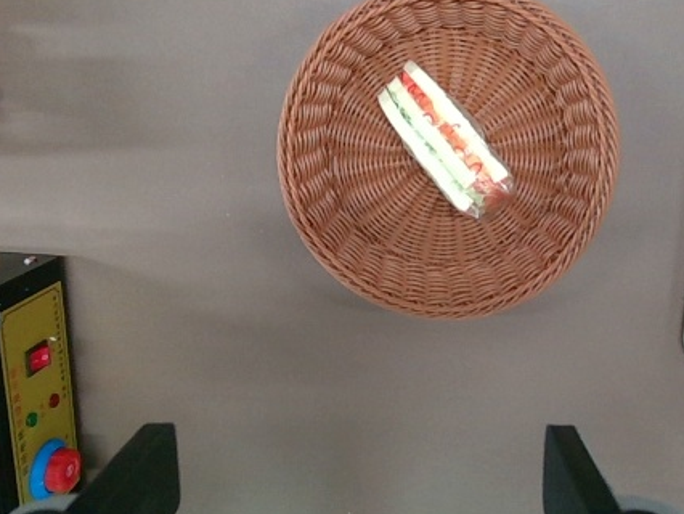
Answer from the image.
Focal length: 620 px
Using depth, how far is the yellow panel at 15,373 from the round reddish-brown basket at 344,193 in mm? 335 millimetres.
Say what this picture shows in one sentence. A wrapped sandwich lies in a round woven basket on a plain grey surface, with part of a black device with a yellow control panel at the left and two dark gripper fingers at the bottom edge.
depth of the yellow panel at 15,373
(Unit: mm) 593 millimetres.
the round reddish-brown basket at 344,193 vs the sandwich at 445,142, which is further away The round reddish-brown basket.
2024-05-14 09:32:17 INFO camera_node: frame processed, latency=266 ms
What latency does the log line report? The log line reports a latency of 266 ms.
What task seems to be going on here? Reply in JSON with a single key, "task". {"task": "picking up a wrapped sandwich from a wicker basket or placing it there"}
